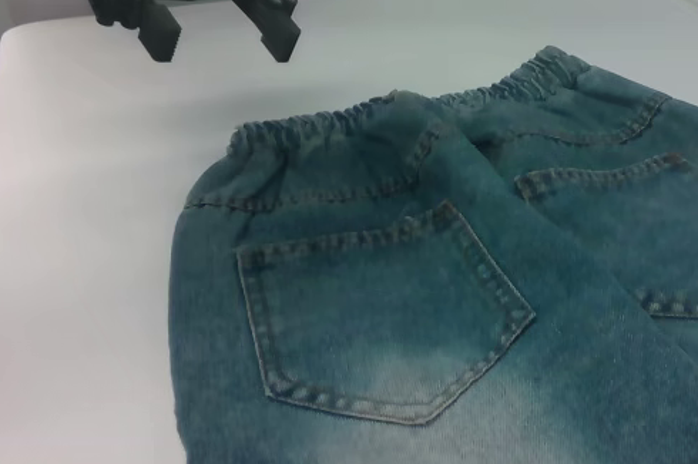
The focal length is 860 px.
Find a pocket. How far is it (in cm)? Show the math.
Location: (378, 323)
Endpoints: (256, 352), (519, 294)
Span in pixels = √((519 - 256)² + (352 - 294)²) = 269 px
Real span ≈ 11.6 cm
Distance = focal length · real span / span in pixels = 860 · 11.6 / 269 = 37.1 cm
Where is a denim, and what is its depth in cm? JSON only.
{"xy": [530, 295], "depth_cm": 38.1}
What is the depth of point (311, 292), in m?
0.401
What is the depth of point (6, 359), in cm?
36.9
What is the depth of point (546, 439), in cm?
31.6
